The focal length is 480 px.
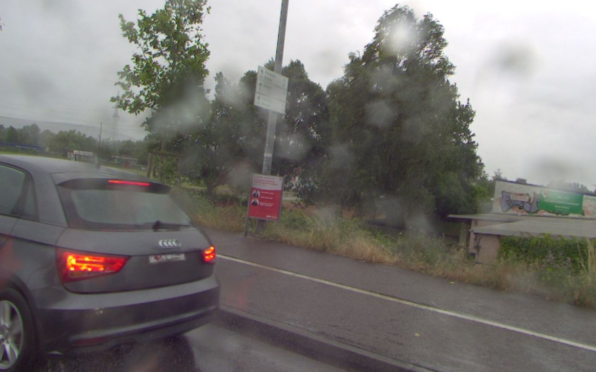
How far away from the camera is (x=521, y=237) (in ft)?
58.6

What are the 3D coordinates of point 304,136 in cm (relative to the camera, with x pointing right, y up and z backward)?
(54, 411, -4151)

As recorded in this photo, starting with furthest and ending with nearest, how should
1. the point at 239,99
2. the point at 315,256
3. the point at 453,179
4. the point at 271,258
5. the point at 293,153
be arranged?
the point at 453,179
the point at 239,99
the point at 293,153
the point at 315,256
the point at 271,258

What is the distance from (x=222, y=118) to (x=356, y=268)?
37.5m

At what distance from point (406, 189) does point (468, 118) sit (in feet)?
70.3

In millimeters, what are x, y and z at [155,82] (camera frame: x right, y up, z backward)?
(-3757, 2652, -12755)

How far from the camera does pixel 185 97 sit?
40.2ft

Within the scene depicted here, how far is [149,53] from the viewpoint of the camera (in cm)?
1271

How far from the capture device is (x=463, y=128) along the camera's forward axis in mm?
53288

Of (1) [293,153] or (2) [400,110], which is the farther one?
(1) [293,153]

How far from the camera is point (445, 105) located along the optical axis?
33.7 m

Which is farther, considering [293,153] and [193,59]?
[293,153]

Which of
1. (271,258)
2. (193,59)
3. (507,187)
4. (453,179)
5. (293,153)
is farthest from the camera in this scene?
(507,187)

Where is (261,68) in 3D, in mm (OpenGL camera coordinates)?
(-703, 2234, -9432)

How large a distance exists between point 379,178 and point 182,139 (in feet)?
70.6

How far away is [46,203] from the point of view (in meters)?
3.17

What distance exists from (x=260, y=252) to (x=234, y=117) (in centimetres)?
3423

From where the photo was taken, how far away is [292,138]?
44862 mm

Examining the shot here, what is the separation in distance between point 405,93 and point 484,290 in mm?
27821

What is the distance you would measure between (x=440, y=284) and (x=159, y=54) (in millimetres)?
10091

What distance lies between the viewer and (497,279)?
7625 millimetres

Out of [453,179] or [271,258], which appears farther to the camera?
[453,179]

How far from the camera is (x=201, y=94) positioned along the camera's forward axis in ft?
41.9
